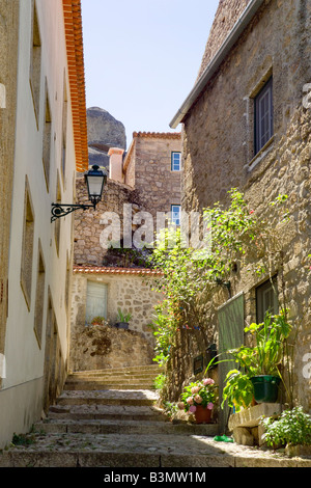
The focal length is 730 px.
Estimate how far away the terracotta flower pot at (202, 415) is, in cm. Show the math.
Edge pixels: (201, 405), (201, 424)
Actual size ~ 25.6 cm
Size in pixels = 424 - 405 = 19 px
Distance from the camera = focal length * actual size / size in pixels = 730 * 25.6 / 19 = 983.6 cm
